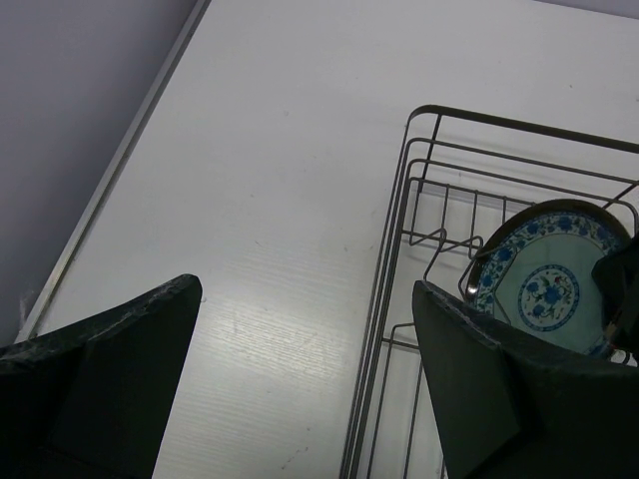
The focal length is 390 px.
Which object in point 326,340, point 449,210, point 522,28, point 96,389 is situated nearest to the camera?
point 96,389

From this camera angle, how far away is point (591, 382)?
0.051 m

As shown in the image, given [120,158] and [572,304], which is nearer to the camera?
[572,304]

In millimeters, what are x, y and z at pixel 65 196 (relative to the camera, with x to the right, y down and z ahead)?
(-278, -52, 425)

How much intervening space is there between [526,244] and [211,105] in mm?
373

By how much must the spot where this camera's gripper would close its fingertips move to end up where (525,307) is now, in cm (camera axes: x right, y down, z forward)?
(16.1, 3.2, 14.4)

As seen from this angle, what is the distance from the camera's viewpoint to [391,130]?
455mm

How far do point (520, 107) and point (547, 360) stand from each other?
18.96 inches

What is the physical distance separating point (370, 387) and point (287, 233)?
0.170m

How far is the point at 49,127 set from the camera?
1.268 feet

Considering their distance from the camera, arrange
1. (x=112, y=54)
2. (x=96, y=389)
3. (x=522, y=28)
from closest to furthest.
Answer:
(x=96, y=389) → (x=112, y=54) → (x=522, y=28)

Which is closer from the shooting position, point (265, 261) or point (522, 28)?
point (265, 261)

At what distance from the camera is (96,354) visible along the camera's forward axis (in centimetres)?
8.3

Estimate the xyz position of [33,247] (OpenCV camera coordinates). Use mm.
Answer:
(-294, 5, 399)

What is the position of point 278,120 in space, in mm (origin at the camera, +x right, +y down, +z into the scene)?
(-49, -144, 459)

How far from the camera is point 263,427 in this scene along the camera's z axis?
1.110 feet

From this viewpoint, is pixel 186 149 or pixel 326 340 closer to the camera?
pixel 326 340

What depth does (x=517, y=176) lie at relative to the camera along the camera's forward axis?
43.3 centimetres

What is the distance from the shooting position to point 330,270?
1.285ft

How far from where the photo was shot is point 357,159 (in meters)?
0.440

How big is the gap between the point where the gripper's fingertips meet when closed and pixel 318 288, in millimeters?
237

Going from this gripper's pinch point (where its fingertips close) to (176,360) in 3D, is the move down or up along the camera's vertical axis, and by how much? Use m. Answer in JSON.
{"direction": "down", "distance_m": 0.022}

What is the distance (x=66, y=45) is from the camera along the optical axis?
1.265 feet

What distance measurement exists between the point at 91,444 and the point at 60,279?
372 millimetres

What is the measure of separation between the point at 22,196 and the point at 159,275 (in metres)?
0.151

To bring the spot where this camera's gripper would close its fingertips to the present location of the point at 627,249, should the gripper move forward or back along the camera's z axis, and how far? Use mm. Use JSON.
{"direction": "forward", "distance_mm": 81}

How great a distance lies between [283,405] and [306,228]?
0.565 ft
